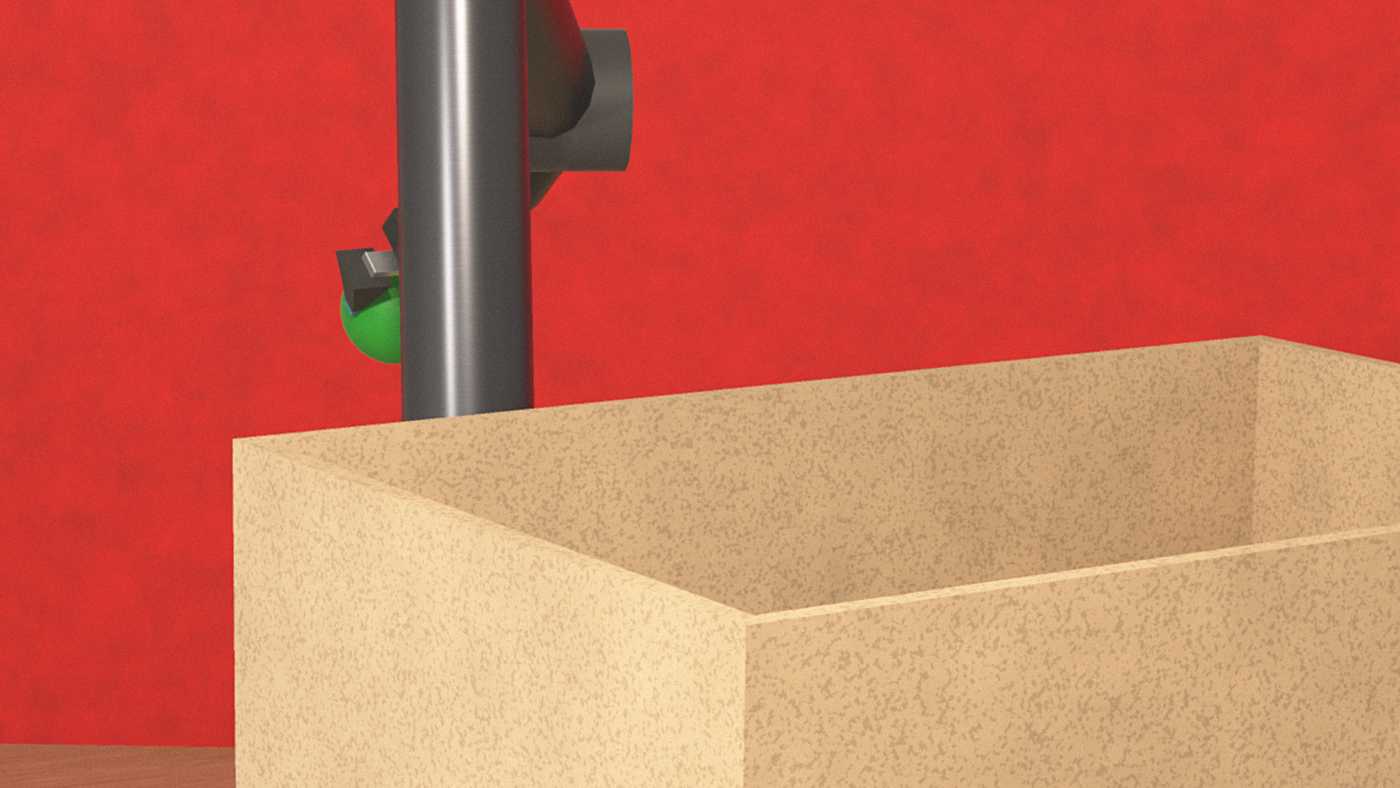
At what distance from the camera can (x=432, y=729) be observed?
1477 mm

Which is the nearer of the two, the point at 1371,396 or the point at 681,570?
the point at 681,570

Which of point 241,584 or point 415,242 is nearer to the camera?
point 241,584

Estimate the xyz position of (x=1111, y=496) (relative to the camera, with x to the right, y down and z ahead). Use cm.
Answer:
(21.1, 5.3, 187.9)

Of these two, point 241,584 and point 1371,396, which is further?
point 1371,396

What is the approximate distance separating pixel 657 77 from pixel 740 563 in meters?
2.961

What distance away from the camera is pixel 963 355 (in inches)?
186.34

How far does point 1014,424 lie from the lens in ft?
6.025

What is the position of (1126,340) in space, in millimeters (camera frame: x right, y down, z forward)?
(550, -69, 4727)

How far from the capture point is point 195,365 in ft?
15.577

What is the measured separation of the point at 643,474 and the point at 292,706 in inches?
8.83

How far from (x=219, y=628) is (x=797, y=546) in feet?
10.231

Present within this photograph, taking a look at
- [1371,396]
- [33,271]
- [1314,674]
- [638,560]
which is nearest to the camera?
[1314,674]

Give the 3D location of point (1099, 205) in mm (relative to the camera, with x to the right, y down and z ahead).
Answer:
(512, -241, 4697)

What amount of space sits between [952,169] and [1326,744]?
3275 mm

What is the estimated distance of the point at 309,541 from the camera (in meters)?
1.554

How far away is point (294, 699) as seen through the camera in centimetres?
157.8

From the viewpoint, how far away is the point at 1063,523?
6.116 feet

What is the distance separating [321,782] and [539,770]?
18.6 centimetres

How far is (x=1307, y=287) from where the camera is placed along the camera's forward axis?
4.712 meters

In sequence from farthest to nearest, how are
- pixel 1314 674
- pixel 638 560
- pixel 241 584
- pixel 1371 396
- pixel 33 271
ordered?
pixel 33 271, pixel 1371 396, pixel 638 560, pixel 241 584, pixel 1314 674

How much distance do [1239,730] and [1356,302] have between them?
3367 mm

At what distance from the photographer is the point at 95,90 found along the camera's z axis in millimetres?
4688
